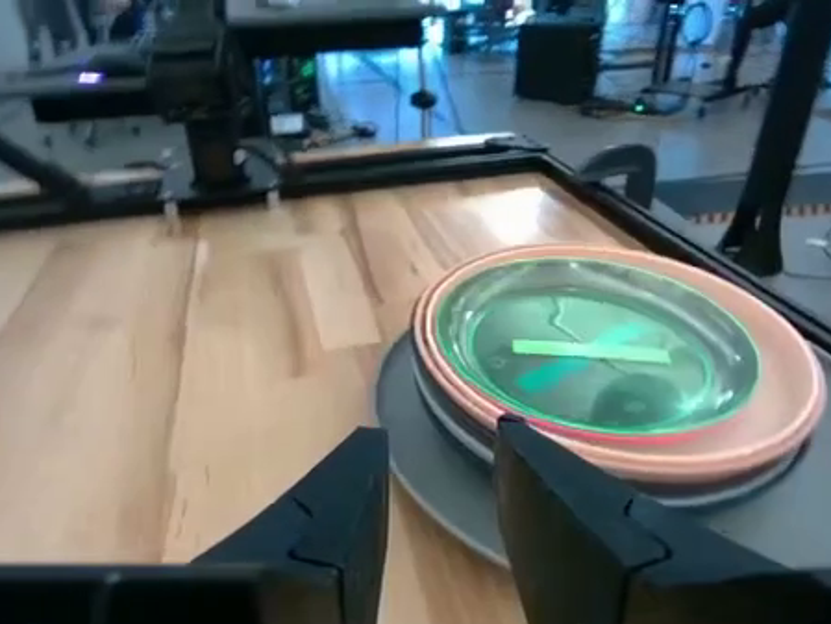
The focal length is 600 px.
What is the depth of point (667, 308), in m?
0.33
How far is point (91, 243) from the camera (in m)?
0.57
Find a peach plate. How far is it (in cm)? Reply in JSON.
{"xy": [731, 447], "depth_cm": 23.3}
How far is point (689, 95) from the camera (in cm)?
398.1
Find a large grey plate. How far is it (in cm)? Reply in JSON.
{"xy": [830, 517], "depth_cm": 25.4}
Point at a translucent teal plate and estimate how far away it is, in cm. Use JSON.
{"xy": [591, 343], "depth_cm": 31.1}
